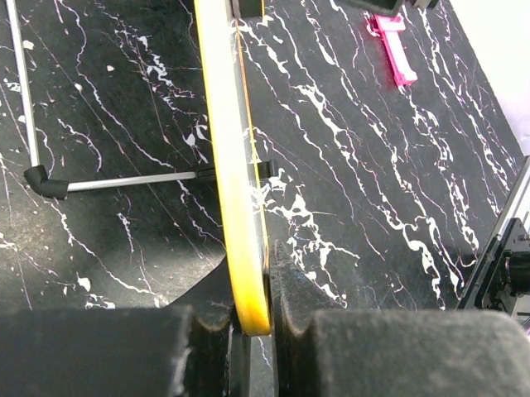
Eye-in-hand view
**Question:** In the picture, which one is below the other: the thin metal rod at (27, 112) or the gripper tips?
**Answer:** The gripper tips

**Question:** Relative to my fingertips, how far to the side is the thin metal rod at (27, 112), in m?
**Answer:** Left by 0.143 m

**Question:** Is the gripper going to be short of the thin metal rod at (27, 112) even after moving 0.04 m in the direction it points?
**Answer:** Yes

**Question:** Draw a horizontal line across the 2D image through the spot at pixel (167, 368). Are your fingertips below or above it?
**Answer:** Above

